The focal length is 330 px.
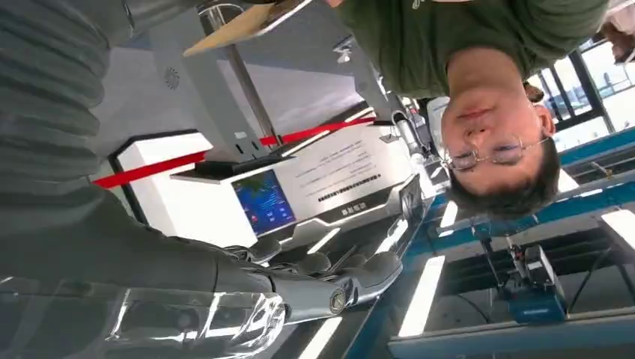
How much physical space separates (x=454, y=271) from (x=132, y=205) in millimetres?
3301

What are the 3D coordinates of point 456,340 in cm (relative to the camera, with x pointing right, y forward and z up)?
(89.4, 207.7, -103.0)

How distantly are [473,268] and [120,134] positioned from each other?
354.7 cm

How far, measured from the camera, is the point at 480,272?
9.779ft

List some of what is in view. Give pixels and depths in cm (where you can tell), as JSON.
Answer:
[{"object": "white kiosk", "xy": [299, 188], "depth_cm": 703.9}, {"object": "card", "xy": [242, 25]}]

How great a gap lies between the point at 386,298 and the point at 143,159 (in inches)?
109.77

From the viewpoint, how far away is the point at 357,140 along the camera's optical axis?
21.590 feet

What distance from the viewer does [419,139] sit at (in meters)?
1.95

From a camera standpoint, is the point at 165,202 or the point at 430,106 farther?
the point at 165,202

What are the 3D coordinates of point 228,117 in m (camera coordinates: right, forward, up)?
(-0.382, 1.366, 0.273)

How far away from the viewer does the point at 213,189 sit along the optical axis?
3.60m

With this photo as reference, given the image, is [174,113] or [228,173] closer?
[228,173]

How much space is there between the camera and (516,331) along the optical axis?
74.07 inches

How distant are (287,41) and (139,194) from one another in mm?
2129

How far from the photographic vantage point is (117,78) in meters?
2.10

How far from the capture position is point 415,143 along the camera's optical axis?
196.2cm

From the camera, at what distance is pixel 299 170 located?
6980 mm

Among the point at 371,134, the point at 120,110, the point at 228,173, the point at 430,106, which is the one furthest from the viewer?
the point at 371,134
